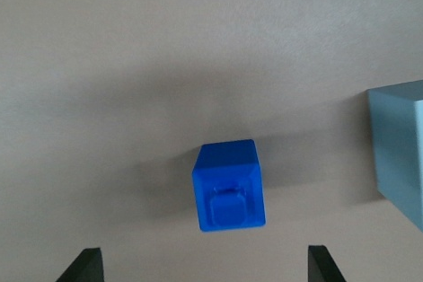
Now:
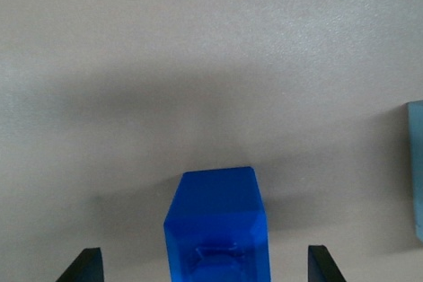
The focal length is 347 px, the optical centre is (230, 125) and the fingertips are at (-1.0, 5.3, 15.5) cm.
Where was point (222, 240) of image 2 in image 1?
[231, 184]
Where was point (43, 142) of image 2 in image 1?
[99, 124]
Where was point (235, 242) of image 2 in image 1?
[239, 184]
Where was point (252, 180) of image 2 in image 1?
[252, 147]
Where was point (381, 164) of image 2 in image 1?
[349, 136]
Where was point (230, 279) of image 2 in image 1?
[236, 205]
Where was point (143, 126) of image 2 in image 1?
[172, 110]
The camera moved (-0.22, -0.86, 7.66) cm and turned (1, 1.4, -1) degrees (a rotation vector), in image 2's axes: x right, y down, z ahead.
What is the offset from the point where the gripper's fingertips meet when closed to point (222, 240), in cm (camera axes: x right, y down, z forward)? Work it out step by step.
In image 1: (231, 184)
Lens distortion: small
Corrected for the turn = (231, 184) rotated by (-1, -1.4, 1) degrees = (221, 190)
Parallax in y = 190 - 240 = -50 px
Pixels from centre = 190 - 125 = 65 px
Depth = (focal length · move down - pixels from centre · move ahead) / parallax = (347 · (-0.86) - 65 · 7.66) / (-50) = (-298.42 - 497.9) / (-50) = -796.32 / (-50) = 15.9 cm
Right of the camera = (x - centre x) · depth / focal length = (222 - 230) · 15.9 / 347 = -0.4 cm
Down from the camera = (y - centre y) · depth / focal length = (240 - 125) · 15.9 / 347 = 5.3 cm
From the fingertips = (right, down, depth) - fingertips = (-0.4, 5.3, 15.9) - (-1.0, 5.3, 15.5) = (0.6, 0.0, 0.4) cm
Would closing now pinch that exact spot? yes
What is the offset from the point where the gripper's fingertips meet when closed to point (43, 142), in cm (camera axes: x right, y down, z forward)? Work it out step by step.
In image 1: (99, 124)
Lens distortion: small
Corrected for the turn = (99, 124) rotated by (-1, -1.4, 1) degrees = (89, 128)
Parallax in x = 89 - 43 = 46 px
Pixels from centre = 89 - 230 = -141 px
Depth = (focal length · move right - pixels from centre · move ahead) / parallax = (347 · (-0.22) - (-141) · 7.66) / 46 = (-76.34 - (-1080.06)) / 46 = 1003.72 / 46 = 21.8 cm
Right of the camera = (x - centre x) · depth / focal length = (43 - 230) · 21.8 / 347 = -11.7 cm
Down from the camera = (y - centre y) · depth / focal length = (142 - 125) · 21.8 / 347 = 1.1 cm
From the fingertips = (right, down, depth) - fingertips = (-11.7, 1.1, 21.8) - (-1.0, 5.3, 15.5) = (-10.7, -4.2, 6.3) cm
Would closing now pinch that exact spot? no
